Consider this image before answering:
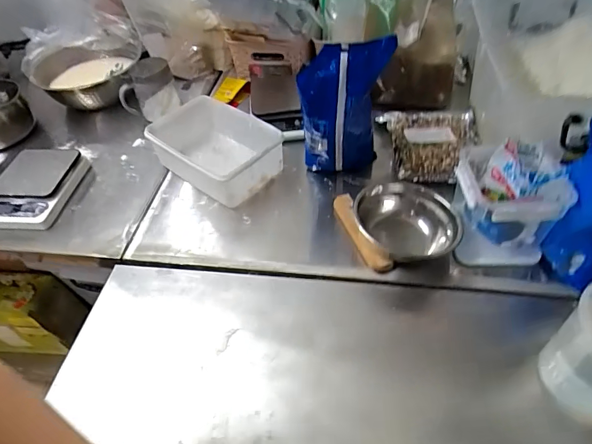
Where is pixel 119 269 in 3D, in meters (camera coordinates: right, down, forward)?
(-0.271, 0.073, 0.620)

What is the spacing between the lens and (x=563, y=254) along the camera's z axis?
52.1 cm

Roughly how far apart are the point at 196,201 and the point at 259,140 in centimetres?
16.2

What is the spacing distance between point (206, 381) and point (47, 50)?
2.859 feet

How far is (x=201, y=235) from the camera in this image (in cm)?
64.1

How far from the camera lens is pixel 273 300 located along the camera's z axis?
0.56m

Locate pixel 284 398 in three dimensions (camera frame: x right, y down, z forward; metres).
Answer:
(-0.014, 0.208, 0.473)

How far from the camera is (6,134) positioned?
0.86m

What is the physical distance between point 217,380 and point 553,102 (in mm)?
535

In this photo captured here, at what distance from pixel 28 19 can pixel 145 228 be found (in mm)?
801

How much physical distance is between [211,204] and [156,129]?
25.7 cm

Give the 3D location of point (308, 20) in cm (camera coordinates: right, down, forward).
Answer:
(2.5, -41.8, 83.5)

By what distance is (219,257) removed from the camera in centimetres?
61.0

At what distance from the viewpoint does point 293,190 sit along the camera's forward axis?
2.306 ft

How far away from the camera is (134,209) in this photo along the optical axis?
705 millimetres

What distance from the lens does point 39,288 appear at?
111.5cm

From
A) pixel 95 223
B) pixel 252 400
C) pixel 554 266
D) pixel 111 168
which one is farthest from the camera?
pixel 111 168

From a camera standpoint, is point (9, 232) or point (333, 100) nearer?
point (333, 100)

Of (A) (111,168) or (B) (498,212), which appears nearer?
(B) (498,212)

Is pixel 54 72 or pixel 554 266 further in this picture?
pixel 54 72

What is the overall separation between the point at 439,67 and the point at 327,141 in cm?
31.6

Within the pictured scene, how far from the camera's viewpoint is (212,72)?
966 millimetres

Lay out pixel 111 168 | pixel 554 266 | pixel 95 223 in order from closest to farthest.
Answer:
pixel 554 266 < pixel 95 223 < pixel 111 168
